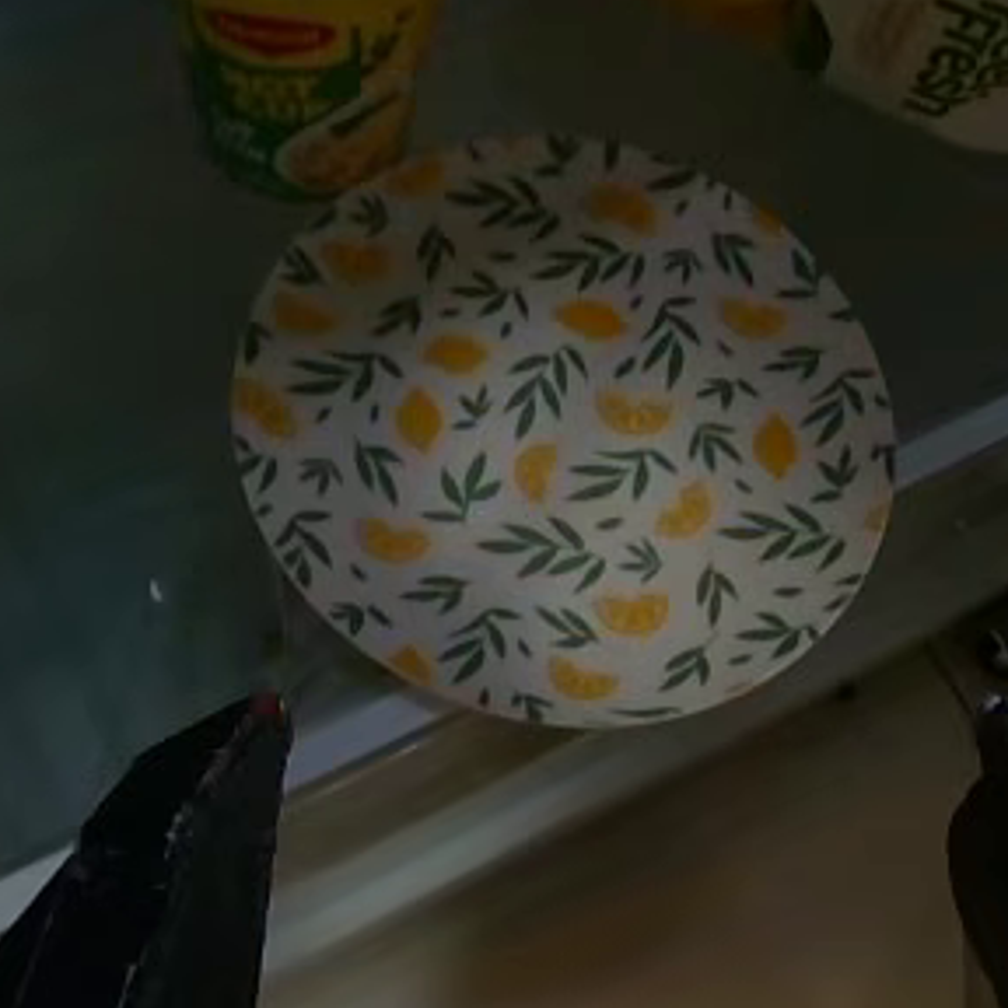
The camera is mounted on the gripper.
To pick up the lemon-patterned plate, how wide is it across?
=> 14.3 cm
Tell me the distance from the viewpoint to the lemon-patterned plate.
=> 30.6 cm
